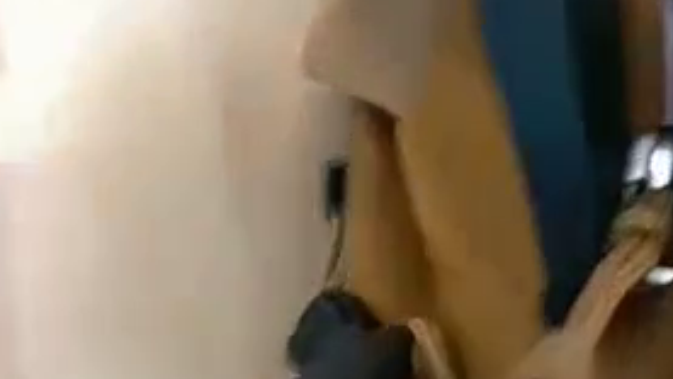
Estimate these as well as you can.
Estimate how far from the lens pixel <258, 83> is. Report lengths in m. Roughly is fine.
Somewhere near 0.21 m.
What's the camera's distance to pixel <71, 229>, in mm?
Pixel <71, 229> sits about 172 mm away.
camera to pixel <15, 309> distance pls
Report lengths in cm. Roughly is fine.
Depth: 16 cm.
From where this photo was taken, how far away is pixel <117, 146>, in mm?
It's about 185 mm away.
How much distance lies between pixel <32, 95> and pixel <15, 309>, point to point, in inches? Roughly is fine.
roughly 2 in
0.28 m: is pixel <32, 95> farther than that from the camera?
No
